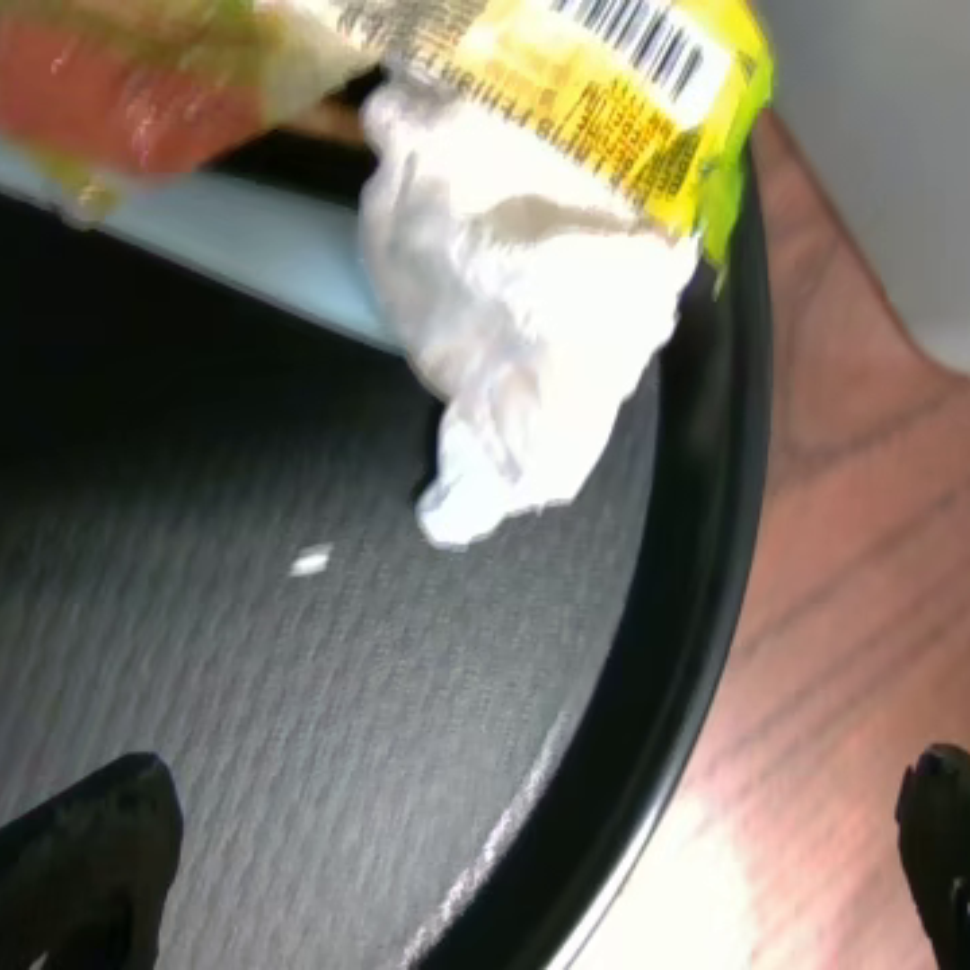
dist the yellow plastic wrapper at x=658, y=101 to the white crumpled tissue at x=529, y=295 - 0.04 meters.
